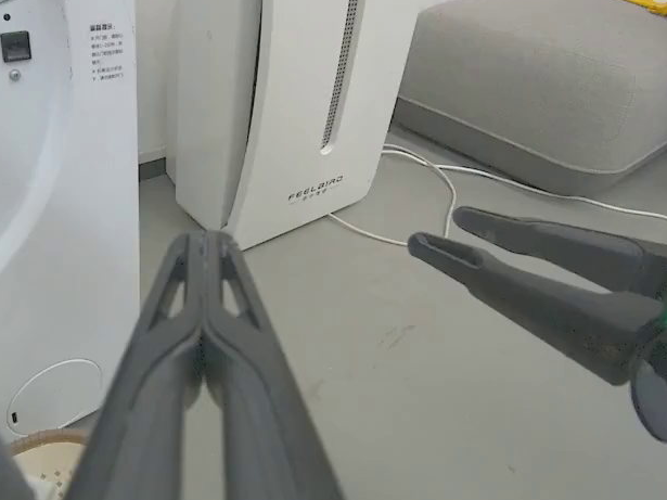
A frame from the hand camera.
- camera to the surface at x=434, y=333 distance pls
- approximately 0.909 meters
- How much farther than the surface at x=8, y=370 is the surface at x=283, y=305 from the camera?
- approximately 0.398 meters
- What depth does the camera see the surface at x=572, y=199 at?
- approximately 1.309 meters
